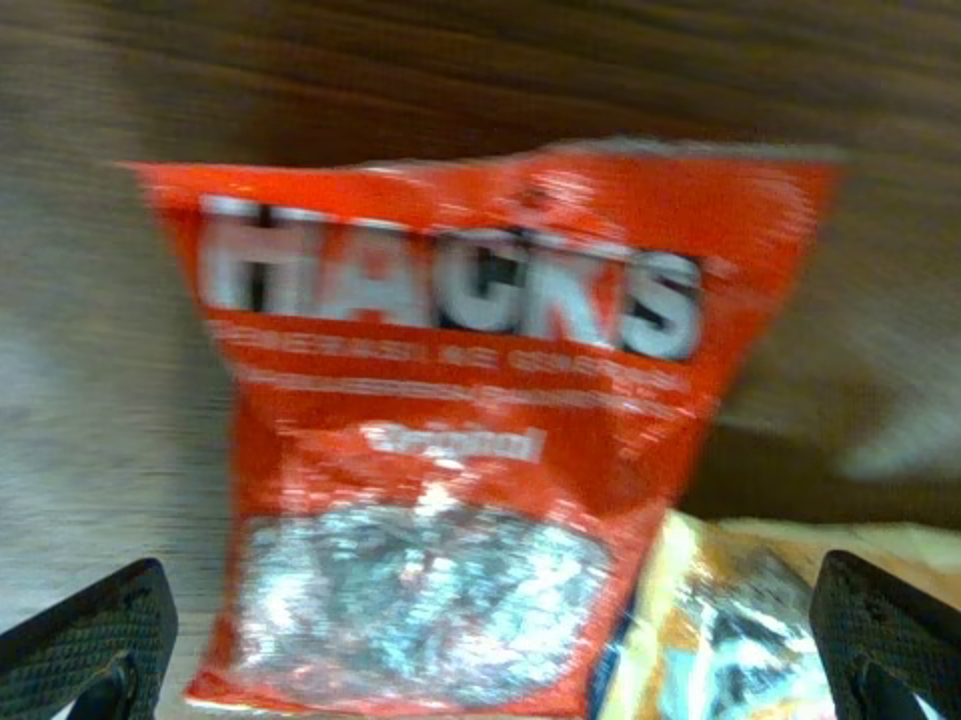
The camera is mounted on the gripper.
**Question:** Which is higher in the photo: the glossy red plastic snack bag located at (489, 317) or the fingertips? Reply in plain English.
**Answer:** In the photo, the glossy red plastic snack bag located at (489, 317) appears higher than the fingertips.

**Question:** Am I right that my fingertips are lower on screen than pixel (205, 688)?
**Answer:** No.

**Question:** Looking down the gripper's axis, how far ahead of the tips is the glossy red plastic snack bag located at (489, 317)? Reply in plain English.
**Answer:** I'd say 3.5 cm.

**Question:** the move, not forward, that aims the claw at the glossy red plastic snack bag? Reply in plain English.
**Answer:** 0.1 cm to the left and 2.9 cm up, roughly.

